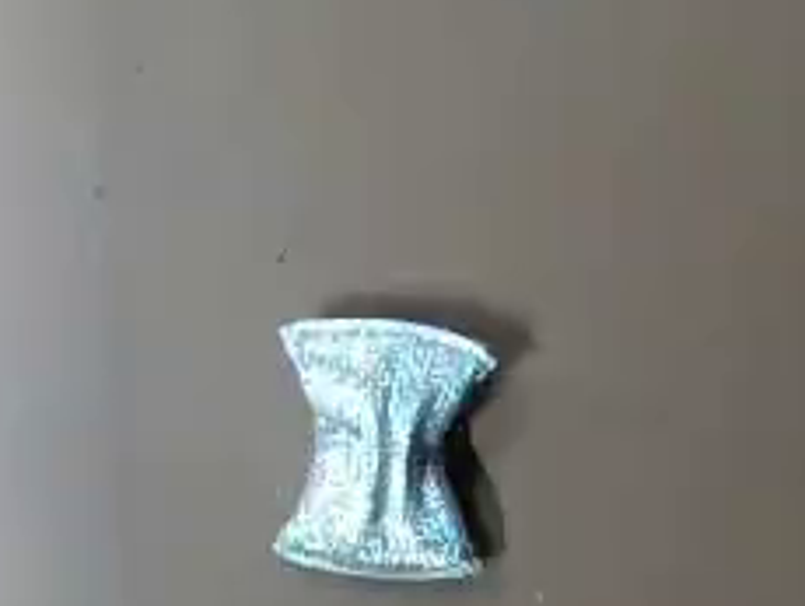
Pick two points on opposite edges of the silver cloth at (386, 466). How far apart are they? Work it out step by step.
Real size ≈ 12.0 cm
Edge pixels: (384, 580), (389, 320)
Size in pixels = √((389 - 384)² + (580 - 320)²) = 260 px
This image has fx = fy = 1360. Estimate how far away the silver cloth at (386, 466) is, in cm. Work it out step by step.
Depth = focal length · real size / size in pixels = 1360 · 12.0 / 260 = 62.8 cm
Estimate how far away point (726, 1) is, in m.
0.579
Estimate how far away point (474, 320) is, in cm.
60.7
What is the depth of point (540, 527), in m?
0.625
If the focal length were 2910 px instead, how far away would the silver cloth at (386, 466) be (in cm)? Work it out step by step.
Depth = focal length · real size / size in pixels = 2910 · 12.0 / 260 = 134.3 cm
